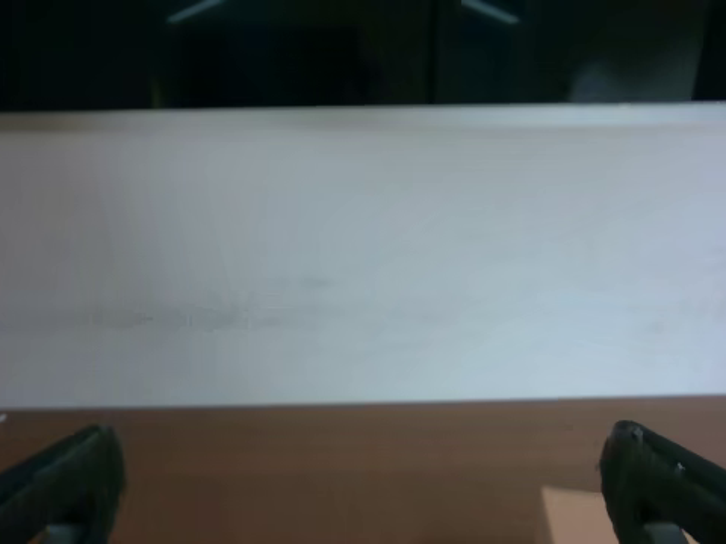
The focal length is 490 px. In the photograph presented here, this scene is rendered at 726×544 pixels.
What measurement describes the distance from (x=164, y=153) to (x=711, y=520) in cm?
63.0

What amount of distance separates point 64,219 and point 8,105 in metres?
0.192

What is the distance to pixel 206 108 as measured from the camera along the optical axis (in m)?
0.658

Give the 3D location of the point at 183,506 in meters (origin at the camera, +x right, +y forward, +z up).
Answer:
(-0.171, 0.466, -0.225)

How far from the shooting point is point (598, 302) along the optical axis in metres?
0.647

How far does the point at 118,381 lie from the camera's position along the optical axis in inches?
26.16

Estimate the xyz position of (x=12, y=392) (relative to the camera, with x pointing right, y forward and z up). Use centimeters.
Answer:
(-47.8, 66.6, -16.4)

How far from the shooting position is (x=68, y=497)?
0.257ft

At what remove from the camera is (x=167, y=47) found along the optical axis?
2.098ft

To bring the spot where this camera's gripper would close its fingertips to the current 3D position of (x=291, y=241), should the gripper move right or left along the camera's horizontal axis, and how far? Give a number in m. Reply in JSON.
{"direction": "left", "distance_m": 0.091}

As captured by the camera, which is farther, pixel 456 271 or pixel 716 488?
pixel 456 271

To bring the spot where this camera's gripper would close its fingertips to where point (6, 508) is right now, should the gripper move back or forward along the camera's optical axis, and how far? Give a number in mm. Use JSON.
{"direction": "back", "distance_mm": 30}

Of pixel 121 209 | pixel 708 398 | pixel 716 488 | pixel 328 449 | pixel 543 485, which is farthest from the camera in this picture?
pixel 708 398

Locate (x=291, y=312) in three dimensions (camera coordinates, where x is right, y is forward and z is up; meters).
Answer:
(-0.094, 0.646, -0.053)

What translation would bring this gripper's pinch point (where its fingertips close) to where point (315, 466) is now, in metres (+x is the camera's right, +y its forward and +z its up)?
(-0.051, 0.431, -0.175)

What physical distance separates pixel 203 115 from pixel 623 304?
58.8 centimetres

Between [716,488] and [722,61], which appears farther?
[722,61]

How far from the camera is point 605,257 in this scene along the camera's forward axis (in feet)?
2.077

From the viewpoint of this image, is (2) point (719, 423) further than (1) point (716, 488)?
Yes

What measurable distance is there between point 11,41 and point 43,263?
0.294m

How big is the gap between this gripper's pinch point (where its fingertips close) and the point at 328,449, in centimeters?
49.4

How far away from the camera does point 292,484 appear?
498 mm

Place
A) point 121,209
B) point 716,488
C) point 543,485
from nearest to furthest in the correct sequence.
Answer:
point 716,488, point 543,485, point 121,209

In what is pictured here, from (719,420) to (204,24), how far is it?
81.6 cm

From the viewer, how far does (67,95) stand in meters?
0.653

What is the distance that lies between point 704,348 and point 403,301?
42.0cm

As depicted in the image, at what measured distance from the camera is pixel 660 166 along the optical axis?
1.994 ft
